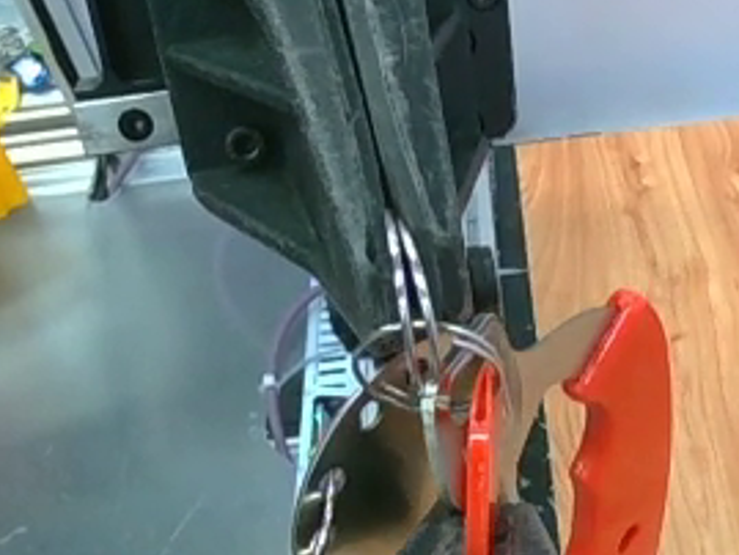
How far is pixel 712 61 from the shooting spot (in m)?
0.834

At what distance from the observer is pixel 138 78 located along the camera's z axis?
0.670 ft

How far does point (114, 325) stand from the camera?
767mm

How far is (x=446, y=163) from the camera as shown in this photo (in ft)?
0.437

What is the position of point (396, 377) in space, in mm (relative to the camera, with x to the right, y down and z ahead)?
(3, 12, 127)

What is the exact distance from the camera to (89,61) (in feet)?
2.796

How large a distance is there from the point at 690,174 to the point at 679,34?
0.410 ft

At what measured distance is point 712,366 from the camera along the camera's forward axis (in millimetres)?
634

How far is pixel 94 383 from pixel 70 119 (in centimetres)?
31.0

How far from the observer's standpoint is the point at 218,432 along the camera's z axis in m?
0.677

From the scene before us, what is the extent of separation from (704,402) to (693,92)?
332mm

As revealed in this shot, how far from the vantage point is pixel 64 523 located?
649 mm

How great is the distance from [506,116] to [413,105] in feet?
0.240

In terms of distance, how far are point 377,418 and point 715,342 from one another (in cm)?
56.4

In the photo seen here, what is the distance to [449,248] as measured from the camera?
0.420 ft

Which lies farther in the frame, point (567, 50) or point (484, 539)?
point (567, 50)

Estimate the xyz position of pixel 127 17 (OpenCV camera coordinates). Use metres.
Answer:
(-0.041, -0.045, 0.201)

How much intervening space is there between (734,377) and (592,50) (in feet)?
1.050

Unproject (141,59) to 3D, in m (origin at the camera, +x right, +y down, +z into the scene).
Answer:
(-0.040, -0.038, 0.204)
